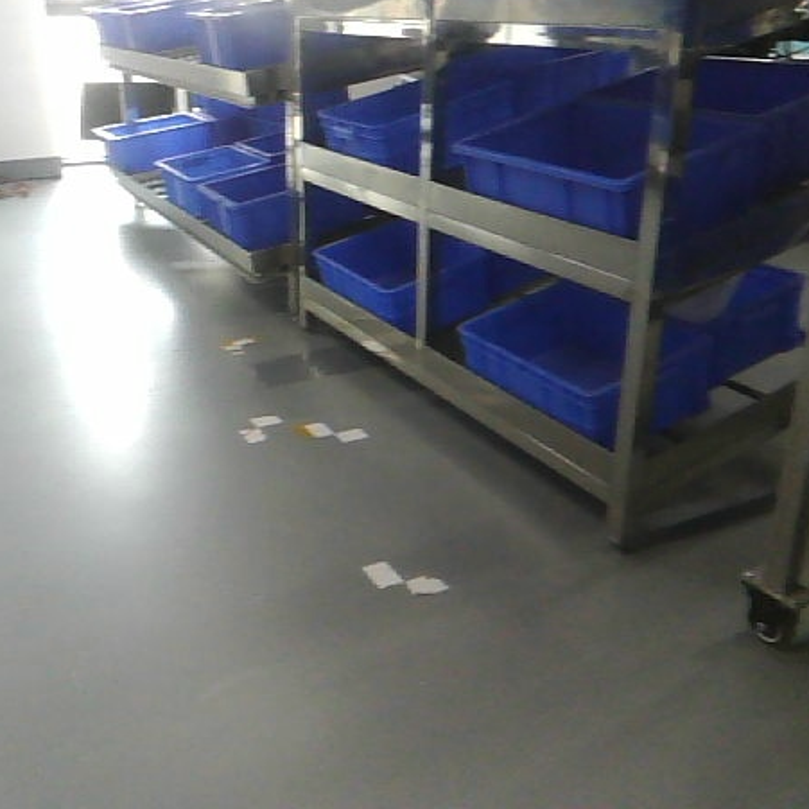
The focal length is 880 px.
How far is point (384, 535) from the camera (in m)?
1.725
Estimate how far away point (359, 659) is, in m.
1.392
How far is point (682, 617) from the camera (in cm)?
147.4
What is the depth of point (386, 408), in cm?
221.6
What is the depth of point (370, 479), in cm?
193.5
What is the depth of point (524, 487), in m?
1.893
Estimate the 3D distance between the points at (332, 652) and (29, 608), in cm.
53.5
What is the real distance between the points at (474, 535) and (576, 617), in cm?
29.9
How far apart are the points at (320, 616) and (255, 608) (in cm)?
11.7
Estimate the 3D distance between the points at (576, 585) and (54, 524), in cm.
101.3
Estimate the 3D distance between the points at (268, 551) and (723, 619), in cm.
80.0
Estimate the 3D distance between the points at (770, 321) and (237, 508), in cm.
117.6
